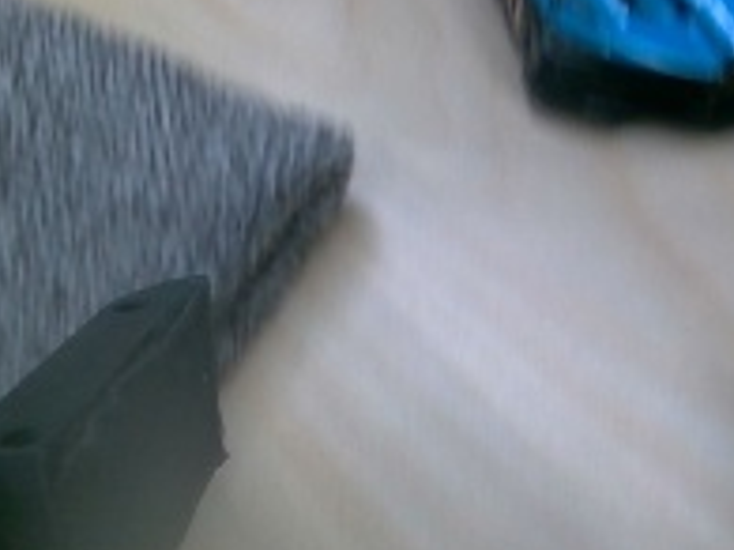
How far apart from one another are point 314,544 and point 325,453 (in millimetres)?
13

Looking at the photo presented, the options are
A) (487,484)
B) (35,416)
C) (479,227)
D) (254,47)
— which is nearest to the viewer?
(35,416)

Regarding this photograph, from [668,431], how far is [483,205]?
49mm

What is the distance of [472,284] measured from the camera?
13.3cm

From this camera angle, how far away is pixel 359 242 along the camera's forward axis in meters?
0.140

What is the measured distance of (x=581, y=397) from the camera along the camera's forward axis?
12.0 centimetres

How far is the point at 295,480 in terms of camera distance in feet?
0.401

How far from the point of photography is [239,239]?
0.122 metres

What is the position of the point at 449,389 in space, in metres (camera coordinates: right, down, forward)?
(0.013, 0.018, 0.125)

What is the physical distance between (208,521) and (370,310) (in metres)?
0.040

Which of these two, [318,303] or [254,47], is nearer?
[318,303]

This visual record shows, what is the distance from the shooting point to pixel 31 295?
0.409 feet

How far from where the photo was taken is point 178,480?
0.278 ft

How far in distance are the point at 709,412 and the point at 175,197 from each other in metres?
0.085

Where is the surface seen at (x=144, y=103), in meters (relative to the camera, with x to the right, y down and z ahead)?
(-0.035, -0.028, 0.136)

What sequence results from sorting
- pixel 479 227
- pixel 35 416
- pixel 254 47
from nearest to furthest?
pixel 35 416 < pixel 479 227 < pixel 254 47

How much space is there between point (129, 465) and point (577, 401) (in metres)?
0.069

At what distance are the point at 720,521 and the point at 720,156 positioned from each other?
0.207 feet

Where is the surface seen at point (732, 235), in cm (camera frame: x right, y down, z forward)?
(6.0, -0.7, 12.9)

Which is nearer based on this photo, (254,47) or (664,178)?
(664,178)

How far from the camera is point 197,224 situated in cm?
12.3

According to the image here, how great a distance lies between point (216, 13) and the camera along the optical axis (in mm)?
174
